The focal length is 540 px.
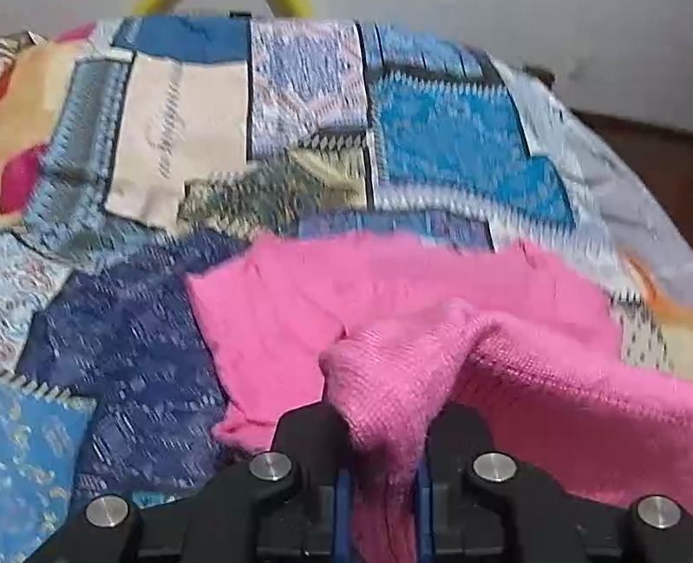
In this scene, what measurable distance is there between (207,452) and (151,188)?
34.5 centimetres

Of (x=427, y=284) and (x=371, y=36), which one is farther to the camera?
(x=371, y=36)

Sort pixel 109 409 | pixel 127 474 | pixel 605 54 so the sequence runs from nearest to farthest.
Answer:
pixel 127 474 → pixel 109 409 → pixel 605 54

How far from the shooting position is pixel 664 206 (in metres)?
1.694

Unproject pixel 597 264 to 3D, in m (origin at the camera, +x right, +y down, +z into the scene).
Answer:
(0.295, -0.016, 0.581)

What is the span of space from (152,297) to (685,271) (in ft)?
2.233

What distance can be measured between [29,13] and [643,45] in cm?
218.3

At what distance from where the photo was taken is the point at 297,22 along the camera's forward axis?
76.2cm

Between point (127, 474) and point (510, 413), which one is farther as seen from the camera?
point (127, 474)

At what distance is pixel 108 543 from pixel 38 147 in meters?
0.603

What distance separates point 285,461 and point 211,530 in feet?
0.062

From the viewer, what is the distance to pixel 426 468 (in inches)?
3.46

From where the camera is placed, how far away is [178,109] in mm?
637

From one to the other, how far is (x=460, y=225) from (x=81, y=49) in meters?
0.578

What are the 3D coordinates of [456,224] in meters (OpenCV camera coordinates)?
(0.112, -0.058, 0.531)

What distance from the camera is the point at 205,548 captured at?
0.067 meters

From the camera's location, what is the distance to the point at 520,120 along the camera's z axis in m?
0.712

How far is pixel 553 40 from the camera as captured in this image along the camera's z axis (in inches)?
64.80

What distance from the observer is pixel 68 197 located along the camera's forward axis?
0.518 metres

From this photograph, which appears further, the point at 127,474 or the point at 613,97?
the point at 613,97

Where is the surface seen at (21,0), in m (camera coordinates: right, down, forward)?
(-0.994, -0.800, 1.209)

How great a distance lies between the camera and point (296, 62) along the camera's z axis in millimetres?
712

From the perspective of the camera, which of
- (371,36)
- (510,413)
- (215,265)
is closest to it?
(510,413)
